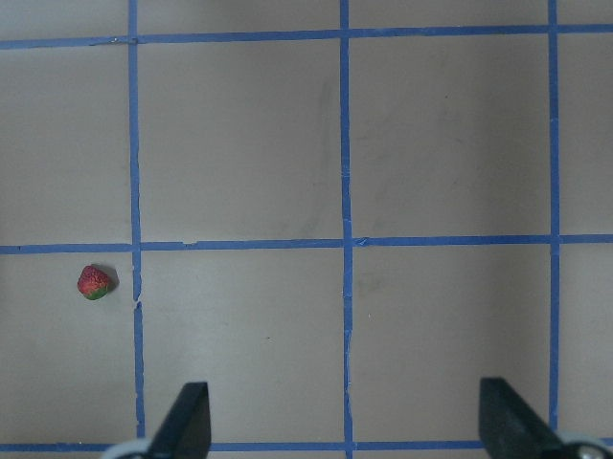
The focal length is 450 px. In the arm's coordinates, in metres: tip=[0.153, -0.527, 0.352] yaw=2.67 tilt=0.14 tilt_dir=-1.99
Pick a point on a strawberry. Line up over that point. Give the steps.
Strawberry: pixel (94, 282)
Where the gripper would land: (324, 291)
Offset right in the image ≈ -0.252 m
Offset up in the image ≈ 0.017 m
Image right, in the arm's axes = (cos(yaw), sin(yaw)) = (cos(2.67), sin(2.67)) = (-0.891, 0.454)
Image up, in the arm's axes = (-sin(yaw), cos(yaw)) = (-0.454, -0.891)
Move = offset right × image right + offset up × image up = -0.252 × (-0.891, 0.454) + 0.017 × (-0.454, -0.891) = (0.217, -0.130) m
Goal = tip + move = (0.153, -0.527) + (0.217, -0.130) = (0.370, -0.657) m
Length of the move = √(0.217² + (-0.130)²) = 0.253 m
Lined up before moving (within 0.02 m)? 0.253 ≥ 0.02, so no
